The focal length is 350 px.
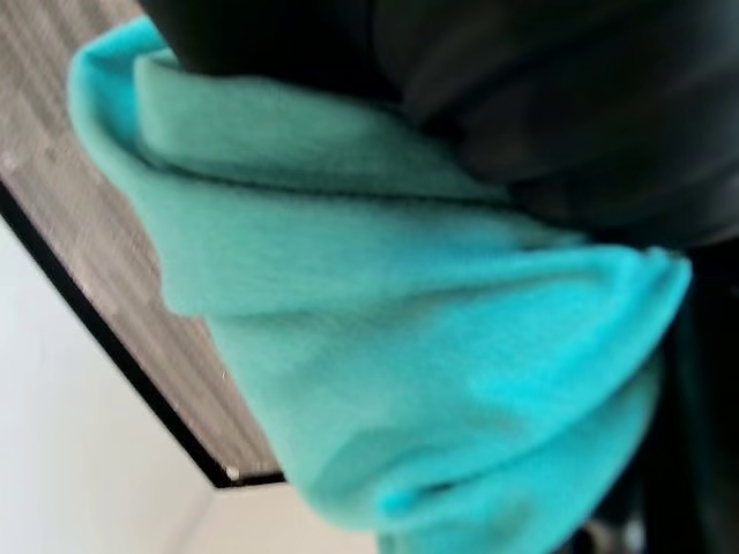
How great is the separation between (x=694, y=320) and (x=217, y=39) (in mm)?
117

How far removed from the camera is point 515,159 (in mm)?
63

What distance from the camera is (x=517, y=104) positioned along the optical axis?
0.190 feet

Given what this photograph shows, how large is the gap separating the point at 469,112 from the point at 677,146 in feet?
0.11

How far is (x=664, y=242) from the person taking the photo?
71mm

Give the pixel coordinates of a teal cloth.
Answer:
[439,346]

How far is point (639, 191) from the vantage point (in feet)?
0.20

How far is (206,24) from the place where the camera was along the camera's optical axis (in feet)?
0.20

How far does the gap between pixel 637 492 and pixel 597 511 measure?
0.01 metres

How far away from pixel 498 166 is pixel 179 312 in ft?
0.23

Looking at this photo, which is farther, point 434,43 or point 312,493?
point 312,493

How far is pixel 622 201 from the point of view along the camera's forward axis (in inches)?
2.46

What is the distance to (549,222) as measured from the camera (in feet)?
0.23

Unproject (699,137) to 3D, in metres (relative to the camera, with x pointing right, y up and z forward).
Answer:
(0.051, 0.024, 0.055)

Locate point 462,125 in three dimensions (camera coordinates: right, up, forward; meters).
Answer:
(0.015, 0.030, 0.065)

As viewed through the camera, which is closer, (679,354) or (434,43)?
(434,43)

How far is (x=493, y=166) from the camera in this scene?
66mm
